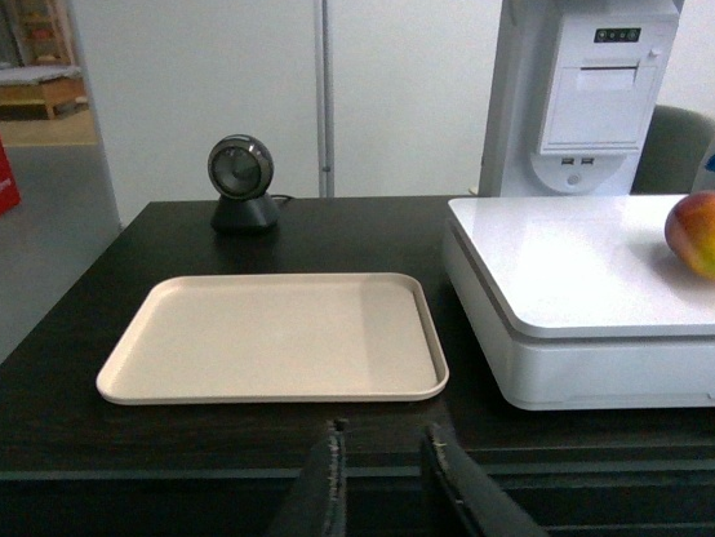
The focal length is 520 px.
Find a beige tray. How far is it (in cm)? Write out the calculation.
Pixel: (293, 337)
Opposite edges: (120, 340), (436, 336)
Apparent size = √((436 − 120)² + (340 − 336)²) = 316 px
True size ≈ 30.2 cm
Depth = focal length × true size ÷ apparent size = 520 × 30.2 ÷ 316 = 49.7 cm
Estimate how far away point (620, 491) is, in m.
0.384
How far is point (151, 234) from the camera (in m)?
0.758
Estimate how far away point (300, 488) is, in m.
0.079
